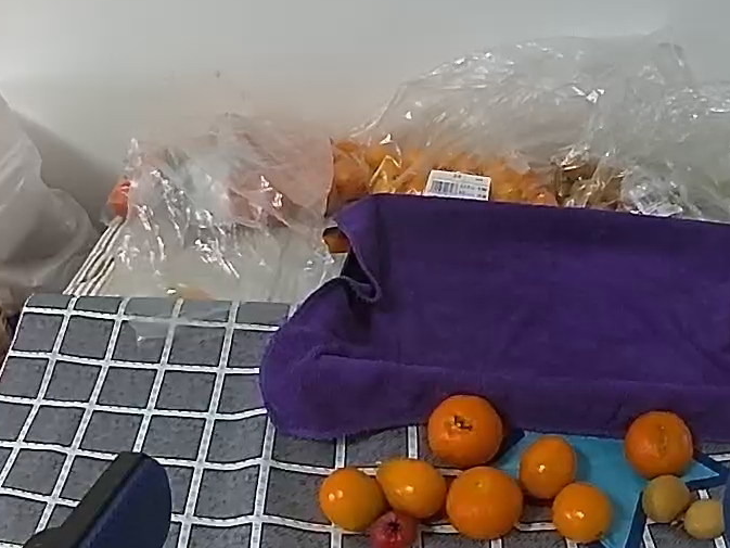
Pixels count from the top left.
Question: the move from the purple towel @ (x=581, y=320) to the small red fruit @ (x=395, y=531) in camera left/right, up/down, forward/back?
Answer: 12.3 centimeters left, 9.3 centimeters down, 16.1 centimeters back.

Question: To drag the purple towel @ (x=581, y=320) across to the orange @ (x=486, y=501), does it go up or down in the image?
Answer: Down.

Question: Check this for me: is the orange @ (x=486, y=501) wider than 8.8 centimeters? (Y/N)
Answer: N.

